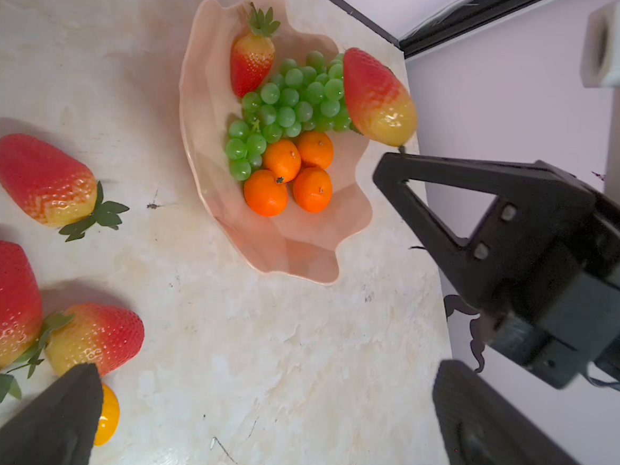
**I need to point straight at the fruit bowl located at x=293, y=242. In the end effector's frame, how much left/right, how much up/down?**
Right 1.2 in / down 4.3 in.

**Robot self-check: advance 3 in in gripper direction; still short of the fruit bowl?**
Yes.

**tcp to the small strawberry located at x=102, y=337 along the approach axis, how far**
3.3 in.

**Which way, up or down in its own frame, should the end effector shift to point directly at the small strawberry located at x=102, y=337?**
Down.

